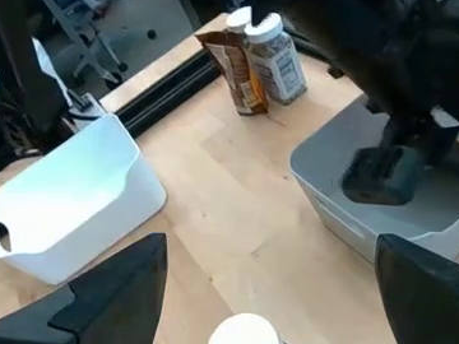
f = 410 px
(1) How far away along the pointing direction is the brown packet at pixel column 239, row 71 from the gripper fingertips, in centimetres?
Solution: About 42.5cm
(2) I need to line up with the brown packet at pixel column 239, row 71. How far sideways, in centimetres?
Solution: Left 0.4cm
